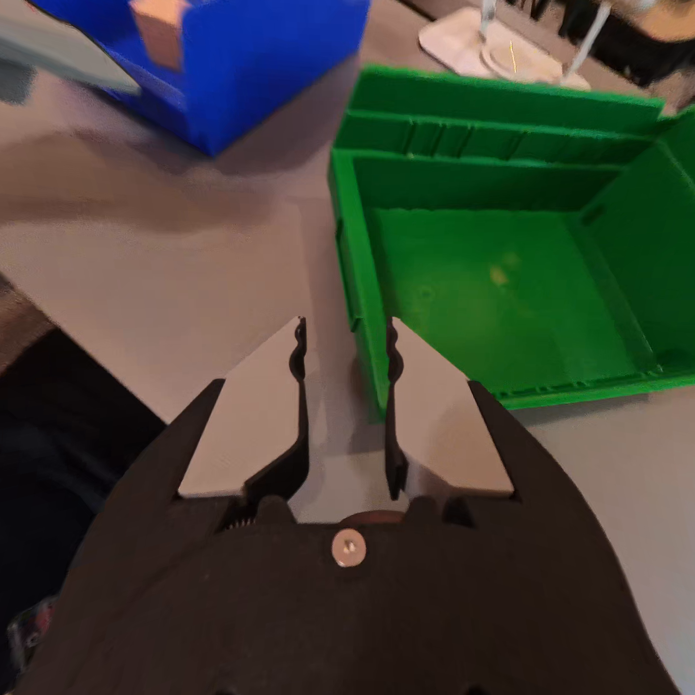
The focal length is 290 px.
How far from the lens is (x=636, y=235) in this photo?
0.27 m

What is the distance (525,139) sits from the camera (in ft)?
0.76

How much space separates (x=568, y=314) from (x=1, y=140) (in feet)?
1.63

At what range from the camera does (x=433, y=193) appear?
26.8cm

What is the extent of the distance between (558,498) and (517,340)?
0.21 meters

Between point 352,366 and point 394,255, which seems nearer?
point 352,366

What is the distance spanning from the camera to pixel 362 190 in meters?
0.25

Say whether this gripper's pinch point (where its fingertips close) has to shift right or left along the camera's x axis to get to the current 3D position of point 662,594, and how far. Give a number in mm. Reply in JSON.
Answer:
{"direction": "right", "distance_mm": 214}

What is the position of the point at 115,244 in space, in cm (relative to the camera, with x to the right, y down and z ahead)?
(-17.3, -7.7, 21.8)

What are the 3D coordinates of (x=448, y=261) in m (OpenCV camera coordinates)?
(0.092, -0.079, 0.266)

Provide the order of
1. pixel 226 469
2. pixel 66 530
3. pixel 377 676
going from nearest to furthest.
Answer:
pixel 377 676 → pixel 226 469 → pixel 66 530

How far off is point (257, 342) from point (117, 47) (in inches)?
13.30

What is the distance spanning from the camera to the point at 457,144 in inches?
9.03

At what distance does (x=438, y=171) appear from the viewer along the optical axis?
0.808ft

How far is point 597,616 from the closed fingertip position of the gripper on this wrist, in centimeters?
12.7

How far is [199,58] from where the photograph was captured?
19.5cm

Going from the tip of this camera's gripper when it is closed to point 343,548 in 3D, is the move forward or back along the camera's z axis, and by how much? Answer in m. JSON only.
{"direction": "back", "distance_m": 0.101}

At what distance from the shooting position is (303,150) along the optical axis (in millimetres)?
285

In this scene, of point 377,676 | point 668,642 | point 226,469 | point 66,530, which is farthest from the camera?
point 66,530

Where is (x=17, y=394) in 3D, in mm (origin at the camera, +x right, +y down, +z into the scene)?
(-347, 49, 307)

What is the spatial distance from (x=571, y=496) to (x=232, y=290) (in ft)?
0.73

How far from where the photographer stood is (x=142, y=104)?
0.790ft

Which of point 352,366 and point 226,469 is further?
point 352,366

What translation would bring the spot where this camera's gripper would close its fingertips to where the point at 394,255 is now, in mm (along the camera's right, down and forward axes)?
(42, -67, 105)

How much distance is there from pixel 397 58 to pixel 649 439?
1.625 feet

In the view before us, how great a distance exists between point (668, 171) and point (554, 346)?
0.17m

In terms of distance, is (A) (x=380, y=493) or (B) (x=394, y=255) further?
(B) (x=394, y=255)
